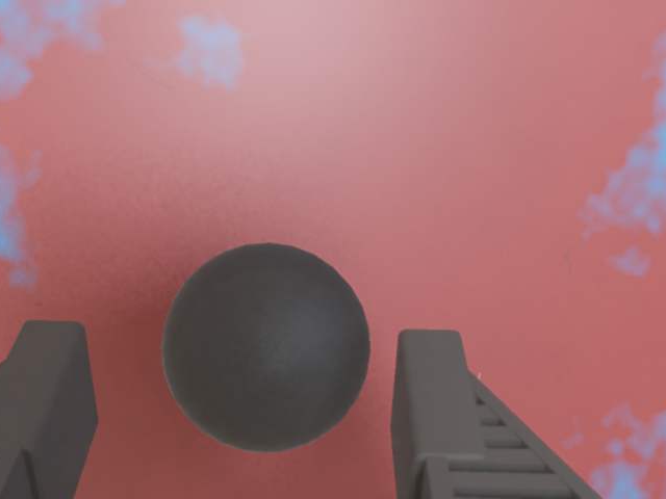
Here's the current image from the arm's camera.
measured depth of the ball at (x=265, y=347):
145 mm
camera range to point (x=6, y=54):
170 mm
estimated depth of point (x=242, y=420):
148 mm
